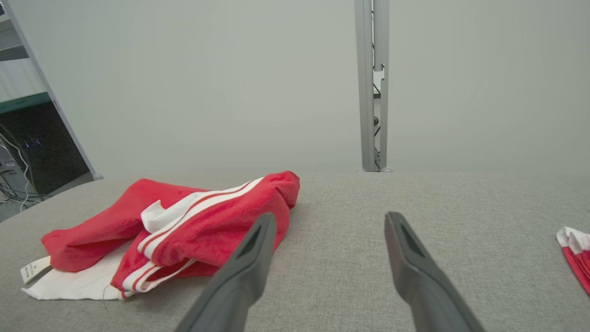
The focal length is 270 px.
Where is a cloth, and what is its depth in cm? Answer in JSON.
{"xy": [186, 236], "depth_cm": 21.8}
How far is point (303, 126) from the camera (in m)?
0.718
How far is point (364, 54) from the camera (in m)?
0.611
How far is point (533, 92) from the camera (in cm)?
57.2
